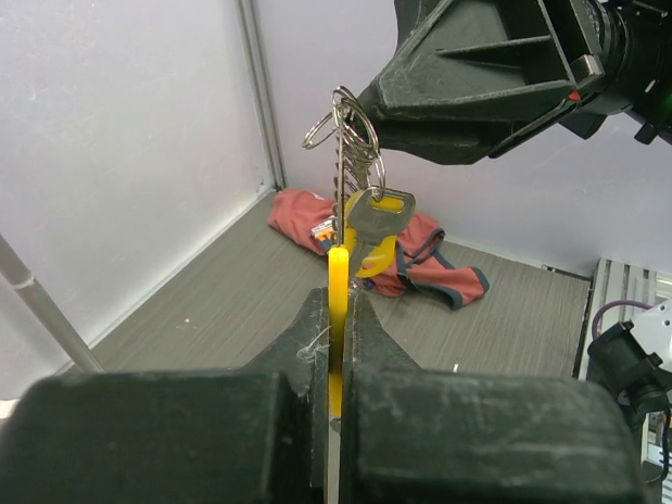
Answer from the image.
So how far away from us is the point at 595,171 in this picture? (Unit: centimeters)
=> 68.1 cm
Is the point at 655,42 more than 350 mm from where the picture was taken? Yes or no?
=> No
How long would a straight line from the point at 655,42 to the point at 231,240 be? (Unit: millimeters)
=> 787 mm
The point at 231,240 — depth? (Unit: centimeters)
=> 90.0 cm
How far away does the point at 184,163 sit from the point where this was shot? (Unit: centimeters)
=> 80.9 cm
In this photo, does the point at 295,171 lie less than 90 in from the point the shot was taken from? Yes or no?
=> Yes
